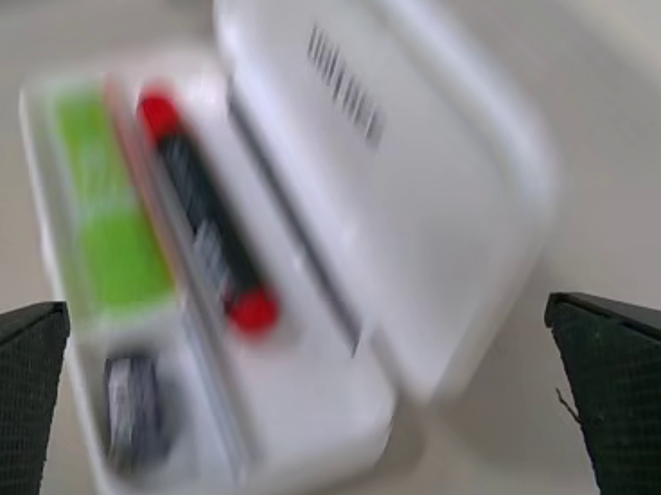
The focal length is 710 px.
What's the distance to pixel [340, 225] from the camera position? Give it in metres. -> 0.214 metres
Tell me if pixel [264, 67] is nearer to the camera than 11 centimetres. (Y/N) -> N
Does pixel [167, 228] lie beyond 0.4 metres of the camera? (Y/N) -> N
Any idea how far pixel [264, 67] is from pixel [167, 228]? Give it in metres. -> 0.069 metres
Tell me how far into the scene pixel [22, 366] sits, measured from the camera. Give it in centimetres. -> 8.0 centimetres
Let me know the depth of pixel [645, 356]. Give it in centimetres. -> 8.3 centimetres
